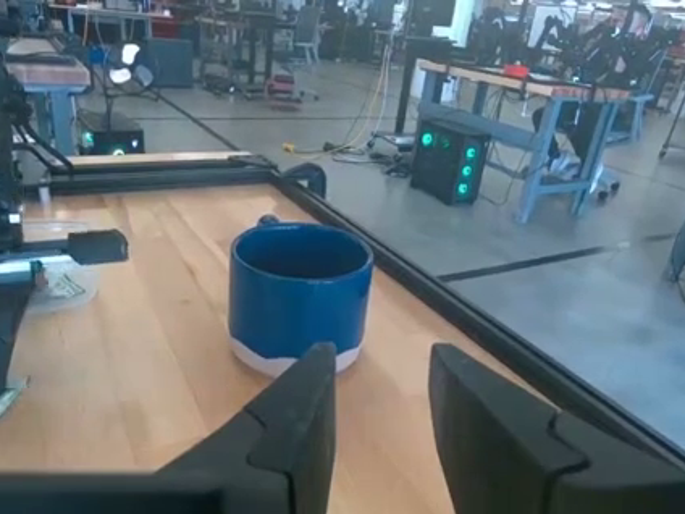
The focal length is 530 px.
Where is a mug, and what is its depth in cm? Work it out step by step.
Pixel: (299, 298)
Opposite edges: (228, 289), (368, 310)
Span in pixels = √((368 - 228)² + (310 - 289)²) = 142 px
Physical span ≈ 9.6 cm
Depth = focal length × physical span / span in pixels = 530 × 9.6 / 142 = 35.8 cm
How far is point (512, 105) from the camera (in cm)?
361.5
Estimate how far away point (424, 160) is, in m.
3.49
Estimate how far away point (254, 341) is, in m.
0.36
